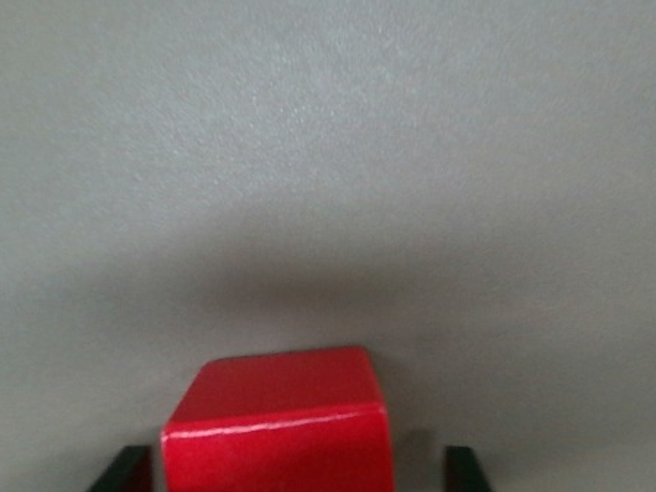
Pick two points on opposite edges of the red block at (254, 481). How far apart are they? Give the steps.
True size ≈ 4.7 cm
Edges: (169, 490), (391, 469)
Size in the image = √((391 - 169)² + (490 - 469)²) = 223 px
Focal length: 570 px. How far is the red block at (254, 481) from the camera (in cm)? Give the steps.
Distance from the camera = focal length · true size / size in the image = 570 · 4.7 / 223 = 12.0 cm
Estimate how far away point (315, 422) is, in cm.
12.0
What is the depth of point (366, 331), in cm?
17.0
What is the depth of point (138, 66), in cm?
16.0
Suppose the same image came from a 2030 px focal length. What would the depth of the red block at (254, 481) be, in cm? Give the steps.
Distance from the camera = focal length · true size / size in the image = 2030 · 4.7 / 223 = 42.8 cm
